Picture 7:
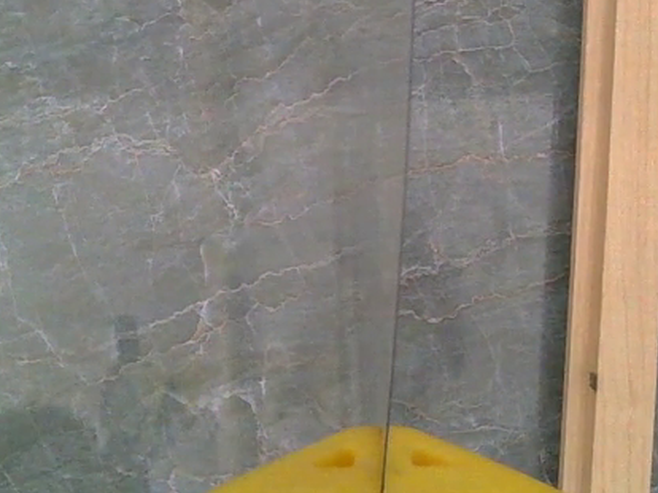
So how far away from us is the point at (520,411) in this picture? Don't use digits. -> two hundred three millimetres
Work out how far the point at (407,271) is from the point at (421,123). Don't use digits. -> forty-nine millimetres
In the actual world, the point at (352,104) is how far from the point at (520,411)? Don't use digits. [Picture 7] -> one hundred sixteen millimetres
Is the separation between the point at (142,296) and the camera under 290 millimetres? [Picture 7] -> yes
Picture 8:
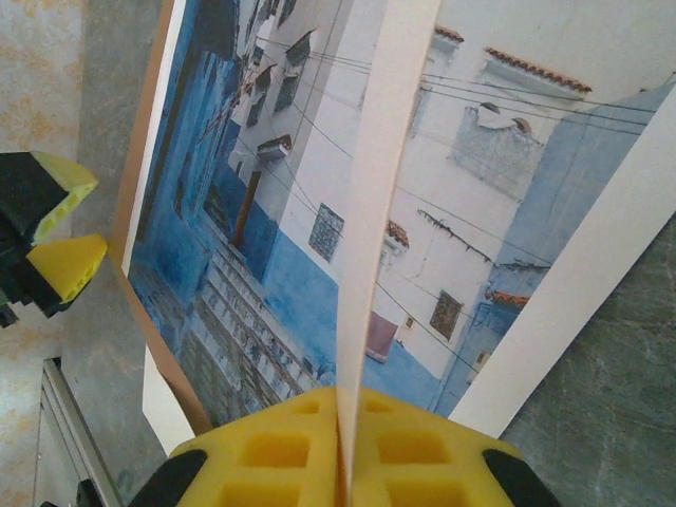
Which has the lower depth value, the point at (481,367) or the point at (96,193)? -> the point at (481,367)
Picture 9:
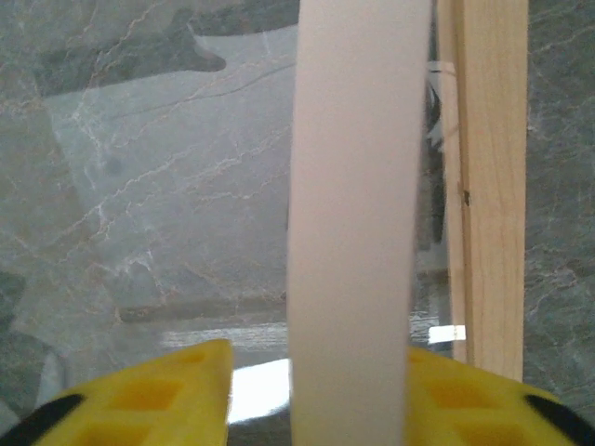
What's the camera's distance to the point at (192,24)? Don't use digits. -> one hundred forty-four millimetres
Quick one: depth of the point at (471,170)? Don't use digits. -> one hundred twenty-two millimetres
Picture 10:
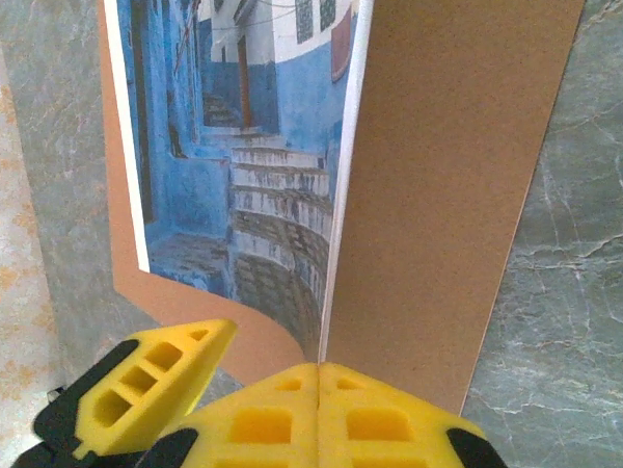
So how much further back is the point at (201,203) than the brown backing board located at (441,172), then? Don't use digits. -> one hundred one millimetres
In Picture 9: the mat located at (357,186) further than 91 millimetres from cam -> no
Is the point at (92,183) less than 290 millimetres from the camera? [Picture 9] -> yes
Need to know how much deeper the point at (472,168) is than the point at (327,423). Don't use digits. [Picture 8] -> fifty-eight millimetres
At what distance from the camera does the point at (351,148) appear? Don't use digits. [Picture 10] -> one hundred eighty millimetres
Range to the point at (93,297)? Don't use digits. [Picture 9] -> one hundred ninety-five millimetres
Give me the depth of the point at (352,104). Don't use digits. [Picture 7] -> two hundred two millimetres
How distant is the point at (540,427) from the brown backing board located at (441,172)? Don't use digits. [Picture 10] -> one hundred eight millimetres
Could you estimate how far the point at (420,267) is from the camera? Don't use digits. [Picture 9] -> one hundred sixty millimetres
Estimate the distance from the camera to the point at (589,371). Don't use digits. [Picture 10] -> one hundred forty-three millimetres
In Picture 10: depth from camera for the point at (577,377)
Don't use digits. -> one hundred forty-five millimetres
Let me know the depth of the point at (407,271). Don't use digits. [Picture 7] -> two hundred four millimetres
